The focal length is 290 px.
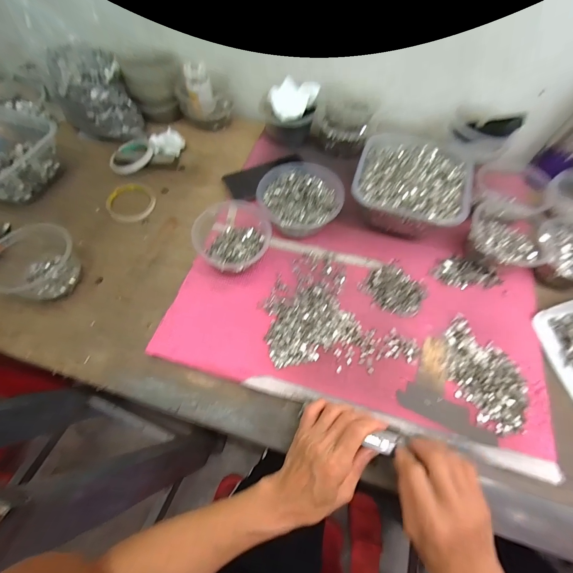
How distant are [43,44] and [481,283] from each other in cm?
84.9

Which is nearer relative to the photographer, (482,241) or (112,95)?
(482,241)

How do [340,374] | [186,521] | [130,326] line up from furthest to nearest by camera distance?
1. [130,326]
2. [340,374]
3. [186,521]

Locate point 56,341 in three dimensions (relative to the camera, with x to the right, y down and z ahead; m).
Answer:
(-0.323, 0.078, 0.410)

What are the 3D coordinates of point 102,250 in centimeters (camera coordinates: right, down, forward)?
(-30.5, -6.0, 48.4)

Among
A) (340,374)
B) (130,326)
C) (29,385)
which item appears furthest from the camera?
(29,385)

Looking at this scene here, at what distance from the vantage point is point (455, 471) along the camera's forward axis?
0.918ft

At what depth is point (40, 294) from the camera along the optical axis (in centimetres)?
42.3

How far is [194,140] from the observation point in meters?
0.61

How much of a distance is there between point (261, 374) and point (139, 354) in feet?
0.57

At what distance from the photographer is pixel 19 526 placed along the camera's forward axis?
0.39 m

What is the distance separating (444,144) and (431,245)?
0.18 meters

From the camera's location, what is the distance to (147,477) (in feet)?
2.11

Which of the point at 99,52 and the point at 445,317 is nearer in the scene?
the point at 445,317

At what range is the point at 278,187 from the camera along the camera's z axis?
1.593 ft

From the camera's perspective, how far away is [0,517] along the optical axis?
35.9cm

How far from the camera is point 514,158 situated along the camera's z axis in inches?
21.97

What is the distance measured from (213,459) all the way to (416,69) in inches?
45.00

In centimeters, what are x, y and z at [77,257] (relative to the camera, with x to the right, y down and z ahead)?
(-33.2, -4.6, 46.3)

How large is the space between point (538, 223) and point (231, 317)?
49.4 centimetres

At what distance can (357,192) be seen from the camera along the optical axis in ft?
1.49

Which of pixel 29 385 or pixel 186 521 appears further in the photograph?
pixel 29 385

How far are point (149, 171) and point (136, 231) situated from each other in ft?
0.49
